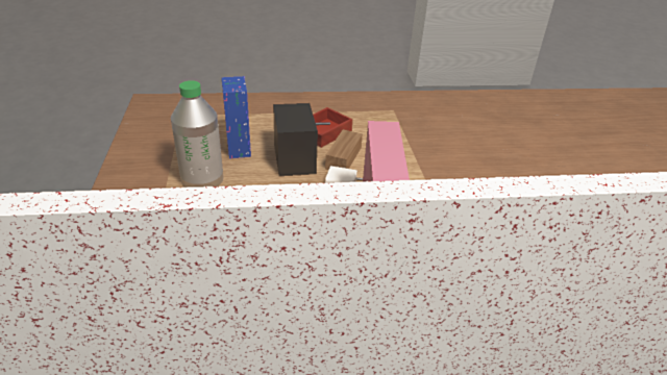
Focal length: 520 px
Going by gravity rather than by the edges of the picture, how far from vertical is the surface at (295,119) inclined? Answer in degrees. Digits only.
90
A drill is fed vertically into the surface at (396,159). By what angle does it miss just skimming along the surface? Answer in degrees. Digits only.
90
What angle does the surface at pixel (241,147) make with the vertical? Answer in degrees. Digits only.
0
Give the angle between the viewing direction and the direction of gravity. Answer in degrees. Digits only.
54
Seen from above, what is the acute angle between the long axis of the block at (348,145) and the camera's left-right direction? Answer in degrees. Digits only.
71
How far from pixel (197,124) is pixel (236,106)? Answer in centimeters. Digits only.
11
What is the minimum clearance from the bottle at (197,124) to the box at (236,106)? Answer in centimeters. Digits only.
4
